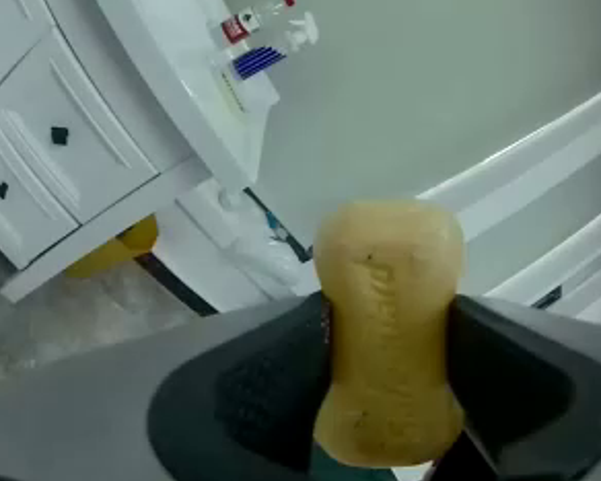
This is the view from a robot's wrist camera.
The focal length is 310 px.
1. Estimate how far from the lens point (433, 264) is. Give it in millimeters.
88 millimeters
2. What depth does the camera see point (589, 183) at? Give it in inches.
56 inches
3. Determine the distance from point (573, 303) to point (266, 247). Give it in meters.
2.51 meters
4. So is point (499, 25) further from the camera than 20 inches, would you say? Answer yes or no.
yes
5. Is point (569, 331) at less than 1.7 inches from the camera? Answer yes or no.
no
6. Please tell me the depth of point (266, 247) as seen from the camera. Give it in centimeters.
119 centimeters
